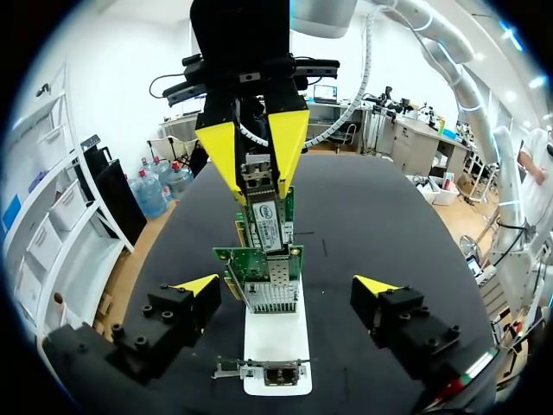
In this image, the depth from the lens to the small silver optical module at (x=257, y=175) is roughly 8 cm.
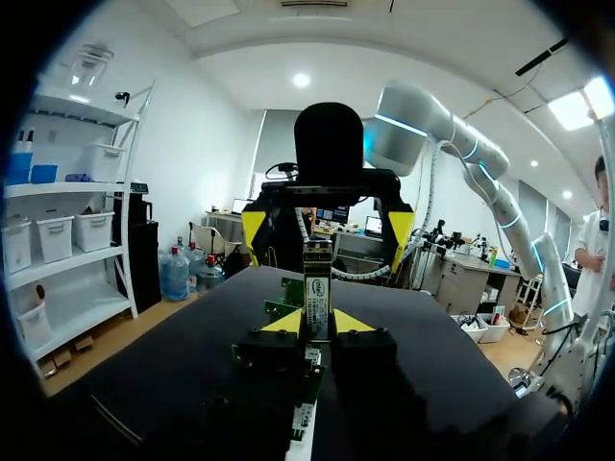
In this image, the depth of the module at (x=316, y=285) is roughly 11 cm.
